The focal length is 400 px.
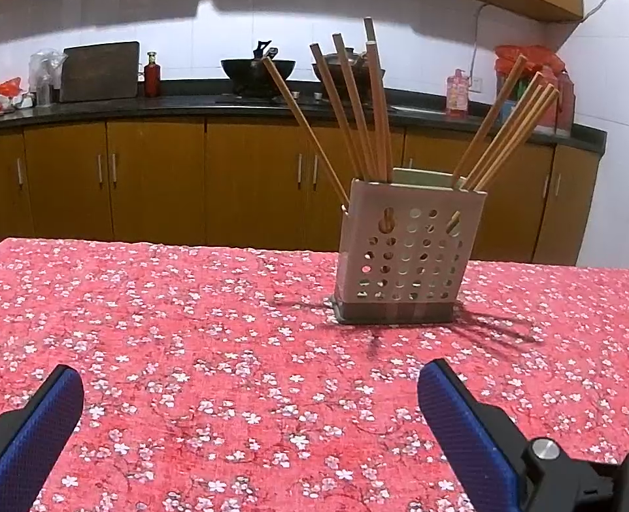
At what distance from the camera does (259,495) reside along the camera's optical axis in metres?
0.208

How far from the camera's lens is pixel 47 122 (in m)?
1.229

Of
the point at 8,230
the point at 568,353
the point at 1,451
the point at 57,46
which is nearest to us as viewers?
the point at 1,451

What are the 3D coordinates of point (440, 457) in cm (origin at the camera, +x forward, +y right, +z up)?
(24.6, 9.2, -13.8)

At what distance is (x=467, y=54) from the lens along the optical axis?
1933 mm

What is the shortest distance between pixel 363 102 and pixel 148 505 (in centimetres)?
170.4

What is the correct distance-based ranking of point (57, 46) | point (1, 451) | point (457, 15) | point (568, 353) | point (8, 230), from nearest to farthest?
point (1, 451), point (568, 353), point (8, 230), point (57, 46), point (457, 15)

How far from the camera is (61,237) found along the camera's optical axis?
1.414m

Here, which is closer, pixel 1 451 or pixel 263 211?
pixel 1 451

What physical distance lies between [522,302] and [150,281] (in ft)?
1.493

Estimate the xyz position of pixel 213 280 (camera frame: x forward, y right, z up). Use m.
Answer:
(0.447, -0.114, -0.028)

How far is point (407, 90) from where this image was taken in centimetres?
196.9

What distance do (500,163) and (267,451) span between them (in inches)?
12.02

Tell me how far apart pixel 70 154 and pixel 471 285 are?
4.732 ft

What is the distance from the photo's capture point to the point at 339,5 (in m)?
1.748

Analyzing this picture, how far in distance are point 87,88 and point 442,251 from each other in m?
1.925

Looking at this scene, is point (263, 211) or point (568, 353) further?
point (263, 211)

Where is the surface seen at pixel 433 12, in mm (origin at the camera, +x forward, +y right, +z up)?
(1821, 691, 1280)

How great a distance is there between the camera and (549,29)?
187.9cm

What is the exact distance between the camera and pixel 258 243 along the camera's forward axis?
5.150 feet

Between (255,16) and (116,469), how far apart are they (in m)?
1.994

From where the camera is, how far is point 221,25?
66.83 inches

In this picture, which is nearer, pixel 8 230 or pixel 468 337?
pixel 468 337
